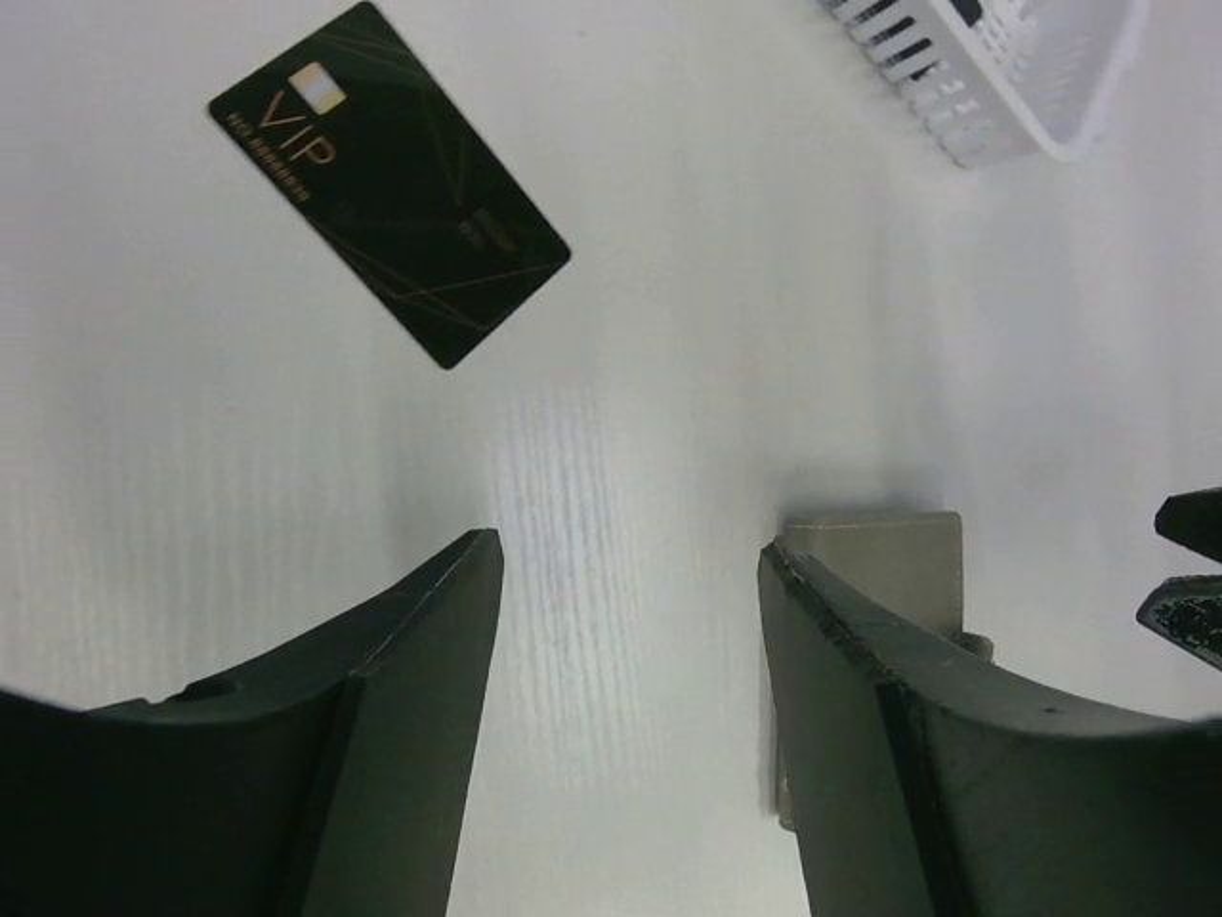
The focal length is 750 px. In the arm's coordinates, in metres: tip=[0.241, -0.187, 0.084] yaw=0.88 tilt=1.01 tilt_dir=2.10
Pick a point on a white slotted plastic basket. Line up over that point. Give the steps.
White slotted plastic basket: at (961, 71)
Where the gripper would land: (509, 539)
Gap right in the picture ≈ 0.147 m
Gap up in the picture ≈ 0.155 m
Picture right, in the arm's axes = (cos(yaw), sin(yaw)) = (cos(0.88), sin(0.88)) = (0.637, 0.771)
Picture up, in the arm's axes = (-sin(yaw), cos(yaw)) = (-0.771, 0.637)
Move = gap right · picture right + gap up · picture up = 0.147 · (0.637, 0.771) + 0.155 · (-0.771, 0.637) = (-0.026, 0.212) m
New position = tip + move = (0.241, -0.187) + (-0.026, 0.212) = (0.215, 0.025) m
Length of the move = √((-0.026)² + 0.212²) = 0.214 m
Lined up before the move (within 0.02 m)? 0.214 ≥ 0.02, so no
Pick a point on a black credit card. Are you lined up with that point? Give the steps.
Black credit card: at (346, 119)
Where the gripper would land: (509, 539)
Gap right in the picture ≈ -0.046 m
Gap up in the picture ≈ 0.109 m
Picture right, in the arm's axes = (cos(yaw), sin(yaw)) = (cos(0.88), sin(0.88)) = (0.637, 0.771)
Picture up, in the arm's axes = (-sin(yaw), cos(yaw)) = (-0.771, 0.637)
Move = gap right · picture right + gap up · picture up = -0.046 · (0.637, 0.771) + 0.109 · (-0.771, 0.637) = (-0.113, 0.034) m
New position = tip + move = (0.241, -0.187) + (-0.113, 0.034) = (0.128, -0.153) m
Length of the move = √((-0.113)² + 0.034²) = 0.118 m
Lined up (within 0.02 m)? 0.118 ≥ 0.02, so no
